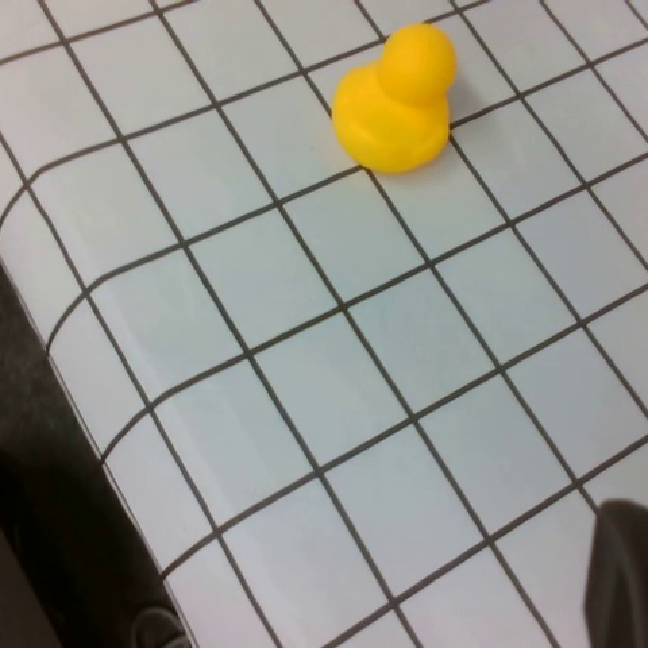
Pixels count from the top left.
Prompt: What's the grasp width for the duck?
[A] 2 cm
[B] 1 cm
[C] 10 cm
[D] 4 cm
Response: D

